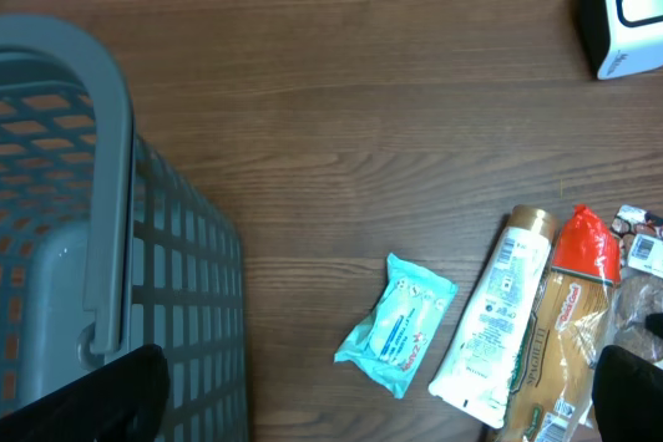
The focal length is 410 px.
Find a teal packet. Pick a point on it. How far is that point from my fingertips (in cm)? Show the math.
Where the fingertips would meet: at (370, 368), depth ~ 9.5 cm
Teal packet: at (385, 344), depth ~ 40.0 cm
Ahead = object depth - fingertip depth = 40.0 - 9.5 = 30.5 cm
Right of the fingertips ~ 1.2 cm
Down from the fingertips ~ 8.4 cm
Total distance = sqrt(ahead**2 + right**2 + down**2) = sqrt(30.5**2 + 1.2**2 + 8.4**2) = 31.7 cm
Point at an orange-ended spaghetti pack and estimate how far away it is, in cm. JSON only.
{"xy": [551, 386], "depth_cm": 36.3}
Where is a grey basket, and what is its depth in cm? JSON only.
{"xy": [107, 253], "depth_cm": 17.4}
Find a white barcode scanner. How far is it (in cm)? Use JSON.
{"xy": [637, 31], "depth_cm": 41.9}
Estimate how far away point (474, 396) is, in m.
0.39
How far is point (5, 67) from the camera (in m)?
0.21
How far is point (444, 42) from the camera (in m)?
0.50
